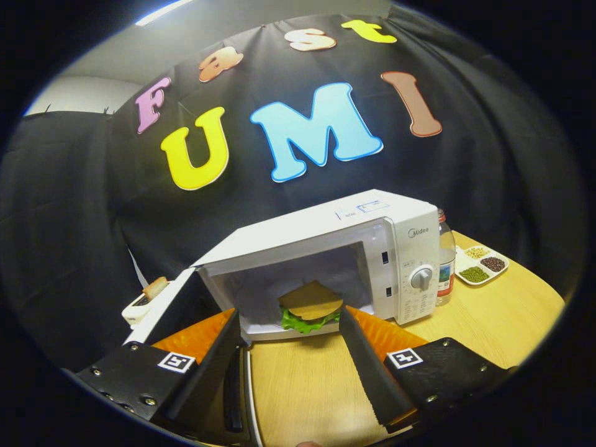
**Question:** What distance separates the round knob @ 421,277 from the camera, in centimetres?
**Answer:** 24.2

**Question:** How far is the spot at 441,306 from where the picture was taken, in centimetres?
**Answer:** 28.8

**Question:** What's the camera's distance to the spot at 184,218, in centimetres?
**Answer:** 67.6

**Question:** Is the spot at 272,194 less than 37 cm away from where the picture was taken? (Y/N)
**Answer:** N

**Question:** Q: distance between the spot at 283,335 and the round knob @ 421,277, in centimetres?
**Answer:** 27.6

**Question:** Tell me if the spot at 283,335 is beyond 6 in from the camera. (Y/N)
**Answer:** Y

